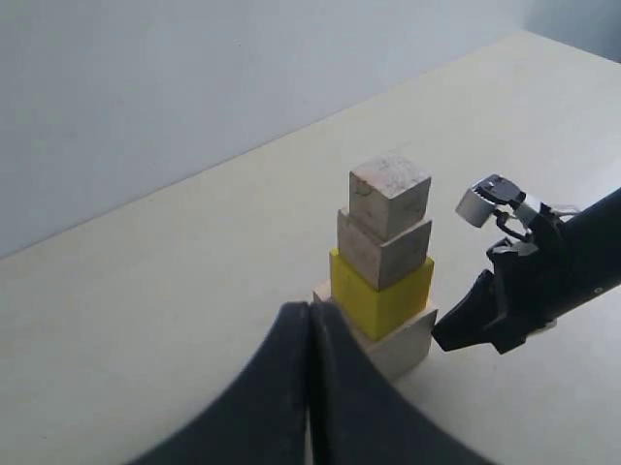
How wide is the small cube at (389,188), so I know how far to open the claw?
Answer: approx. 0.058 m
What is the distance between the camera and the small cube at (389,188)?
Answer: approx. 0.308 m
